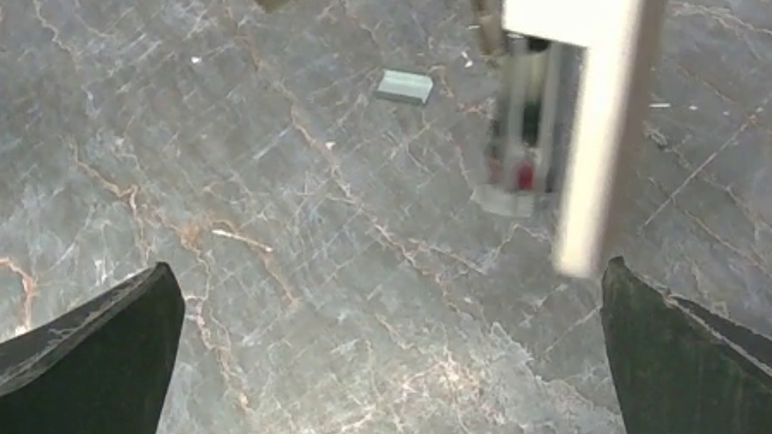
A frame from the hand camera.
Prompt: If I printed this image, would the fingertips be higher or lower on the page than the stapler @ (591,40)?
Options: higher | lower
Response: lower

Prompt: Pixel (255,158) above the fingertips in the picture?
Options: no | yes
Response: yes

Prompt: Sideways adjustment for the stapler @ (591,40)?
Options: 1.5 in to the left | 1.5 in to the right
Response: 1.5 in to the right

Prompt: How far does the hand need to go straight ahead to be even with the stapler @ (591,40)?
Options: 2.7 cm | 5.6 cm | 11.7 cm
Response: 2.7 cm

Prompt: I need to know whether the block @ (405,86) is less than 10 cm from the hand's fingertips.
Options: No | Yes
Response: No

